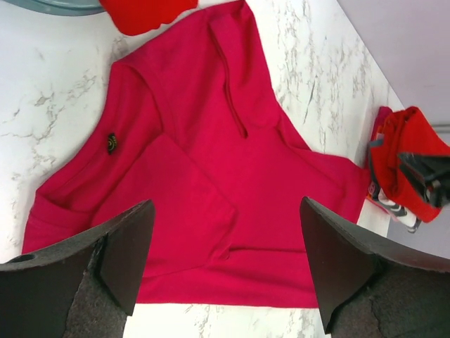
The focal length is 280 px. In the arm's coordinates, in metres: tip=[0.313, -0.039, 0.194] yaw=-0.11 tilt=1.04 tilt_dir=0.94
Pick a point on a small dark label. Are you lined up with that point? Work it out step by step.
Small dark label: pixel (111, 137)
Going straight down, the gripper lands at: (116, 185)
Offset right in the picture ~ -0.008 m
Offset up in the picture ~ 0.048 m
Picture right, in the arm's axes = (cos(yaw), sin(yaw)) = (cos(-0.11), sin(-0.11)) = (0.994, -0.110)
Picture up, in the arm's axes = (-sin(yaw), cos(yaw)) = (0.110, 0.994)
Move = offset right * picture right + offset up * picture up = -0.008 * (0.994, -0.110) + 0.048 * (0.110, 0.994) = (-0.003, 0.049) m
New position = tip + move = (0.313, -0.039) + (-0.003, 0.049) = (0.310, 0.010) m
Distance to move = sqrt((-0.003)**2 + 0.049**2) = 0.049 m
Lined up (within 0.02 m)? 0.049 >= 0.02, so no
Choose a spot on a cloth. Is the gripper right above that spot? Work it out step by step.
Cloth: pixel (209, 148)
Going straight down, the gripper lands at: (116, 185)
Offset right in the picture ~ 0.119 m
Offset up in the picture ~ 0.041 m
Picture right, in the arm's axes = (cos(yaw), sin(yaw)) = (cos(-0.11), sin(-0.11)) = (0.994, -0.110)
Picture up, in the arm's axes = (-sin(yaw), cos(yaw)) = (0.110, 0.994)
Move = offset right * picture right + offset up * picture up = 0.119 * (0.994, -0.110) + 0.041 * (0.110, 0.994) = (0.123, 0.028) m
New position = tip + move = (0.313, -0.039) + (0.123, 0.028) = (0.436, -0.011) m
Distance to move = sqrt(0.123**2 + 0.028**2) = 0.126 m
Lined up (within 0.02 m)? 0.126 >= 0.02, so no
